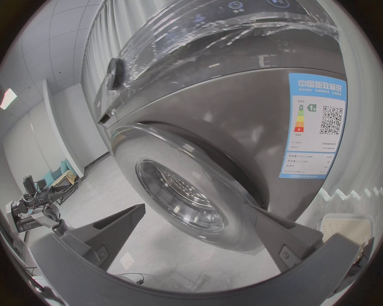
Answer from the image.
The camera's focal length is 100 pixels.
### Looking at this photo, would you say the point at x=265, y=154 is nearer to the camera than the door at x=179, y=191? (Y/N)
Y

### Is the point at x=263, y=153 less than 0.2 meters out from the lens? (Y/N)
Y

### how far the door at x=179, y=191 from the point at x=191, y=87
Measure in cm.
around 40.8 centimeters

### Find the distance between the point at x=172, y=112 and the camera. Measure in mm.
around 130 millimeters

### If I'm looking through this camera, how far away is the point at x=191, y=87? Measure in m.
around 0.098 meters

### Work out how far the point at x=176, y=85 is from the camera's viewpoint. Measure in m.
around 0.104 meters

